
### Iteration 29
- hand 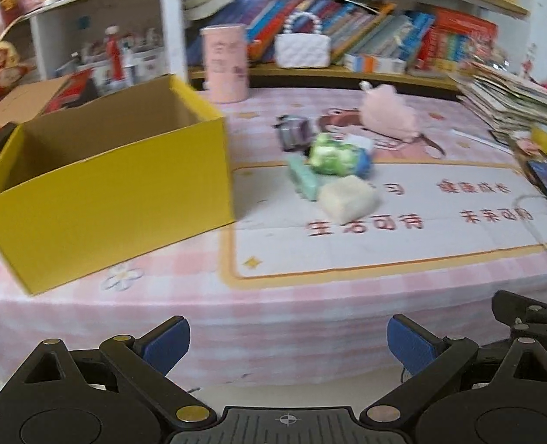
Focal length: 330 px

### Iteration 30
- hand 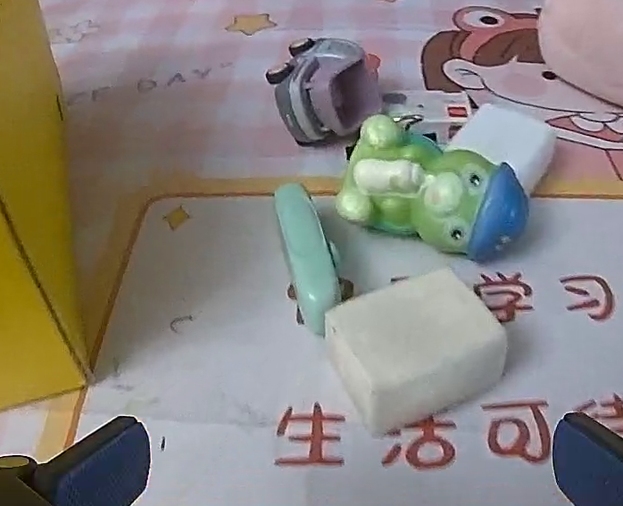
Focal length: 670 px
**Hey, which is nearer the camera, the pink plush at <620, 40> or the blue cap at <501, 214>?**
blue cap

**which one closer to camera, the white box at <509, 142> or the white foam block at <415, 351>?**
white foam block

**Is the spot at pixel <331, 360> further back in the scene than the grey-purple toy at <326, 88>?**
Nope.

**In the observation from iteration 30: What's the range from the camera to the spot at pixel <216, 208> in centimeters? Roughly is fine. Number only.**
32

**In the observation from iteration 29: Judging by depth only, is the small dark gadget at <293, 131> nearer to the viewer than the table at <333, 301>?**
Nope.

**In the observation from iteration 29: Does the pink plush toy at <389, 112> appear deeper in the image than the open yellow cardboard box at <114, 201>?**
Yep.

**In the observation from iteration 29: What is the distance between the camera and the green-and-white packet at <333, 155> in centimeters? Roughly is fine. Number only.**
39

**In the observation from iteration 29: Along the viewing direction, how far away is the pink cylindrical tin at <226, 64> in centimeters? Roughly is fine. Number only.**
58

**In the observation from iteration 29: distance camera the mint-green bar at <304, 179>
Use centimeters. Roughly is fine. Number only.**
37

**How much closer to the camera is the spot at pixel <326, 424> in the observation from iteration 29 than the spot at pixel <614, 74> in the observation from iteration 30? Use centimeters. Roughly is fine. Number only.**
29

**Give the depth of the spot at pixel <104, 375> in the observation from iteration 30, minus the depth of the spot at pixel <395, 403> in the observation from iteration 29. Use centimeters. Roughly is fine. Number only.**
19

